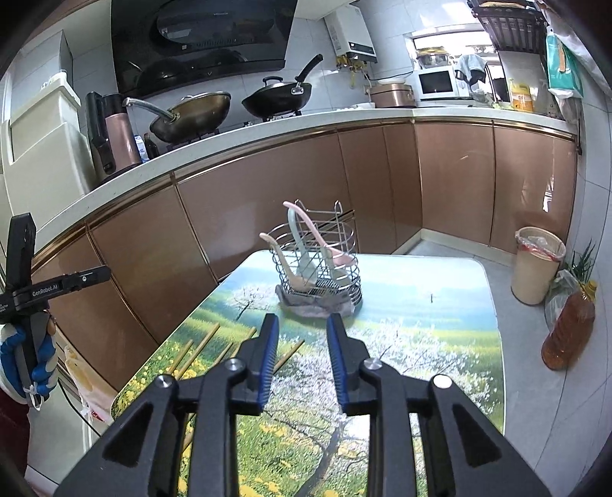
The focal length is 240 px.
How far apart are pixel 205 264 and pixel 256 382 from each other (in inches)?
22.93

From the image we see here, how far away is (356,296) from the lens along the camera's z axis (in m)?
0.368

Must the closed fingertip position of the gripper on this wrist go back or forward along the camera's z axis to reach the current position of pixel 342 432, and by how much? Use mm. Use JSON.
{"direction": "forward", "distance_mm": 83}

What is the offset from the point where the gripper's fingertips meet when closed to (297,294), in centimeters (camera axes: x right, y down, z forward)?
(-1.2, 2.5, 26.1)

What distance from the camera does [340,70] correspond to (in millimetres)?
1240

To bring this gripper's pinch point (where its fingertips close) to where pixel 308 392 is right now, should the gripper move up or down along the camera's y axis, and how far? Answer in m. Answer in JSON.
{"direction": "down", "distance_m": 0.139}

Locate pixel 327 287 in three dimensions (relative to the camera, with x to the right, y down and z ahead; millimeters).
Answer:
(40, 49, 381)

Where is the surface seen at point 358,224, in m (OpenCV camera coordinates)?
(0.219, -0.133, 0.916)

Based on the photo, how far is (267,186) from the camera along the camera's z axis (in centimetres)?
64.1

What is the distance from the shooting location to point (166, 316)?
1.833 feet

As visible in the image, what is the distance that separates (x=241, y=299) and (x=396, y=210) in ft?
2.876

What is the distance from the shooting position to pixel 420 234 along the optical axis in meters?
1.290

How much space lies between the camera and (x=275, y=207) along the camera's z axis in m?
0.677

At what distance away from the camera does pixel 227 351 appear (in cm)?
35.9

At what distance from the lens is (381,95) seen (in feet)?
4.063

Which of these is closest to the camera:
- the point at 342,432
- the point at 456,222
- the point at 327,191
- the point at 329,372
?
the point at 342,432

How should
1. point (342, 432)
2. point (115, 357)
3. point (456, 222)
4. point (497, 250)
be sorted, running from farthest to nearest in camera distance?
point (456, 222)
point (497, 250)
point (115, 357)
point (342, 432)

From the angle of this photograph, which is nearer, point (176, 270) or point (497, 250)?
point (176, 270)

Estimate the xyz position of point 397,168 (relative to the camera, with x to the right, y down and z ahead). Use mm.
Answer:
(445, -421, 985)

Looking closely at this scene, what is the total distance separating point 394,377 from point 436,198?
1.310 m

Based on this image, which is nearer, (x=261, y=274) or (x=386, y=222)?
(x=261, y=274)

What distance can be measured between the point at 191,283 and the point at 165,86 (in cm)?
90.5

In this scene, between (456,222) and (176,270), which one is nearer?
(176,270)

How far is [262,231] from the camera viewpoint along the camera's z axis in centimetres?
67.6

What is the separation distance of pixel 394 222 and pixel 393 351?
35.18 inches

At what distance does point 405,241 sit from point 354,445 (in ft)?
3.793

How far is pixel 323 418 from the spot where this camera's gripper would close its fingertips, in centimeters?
18.9
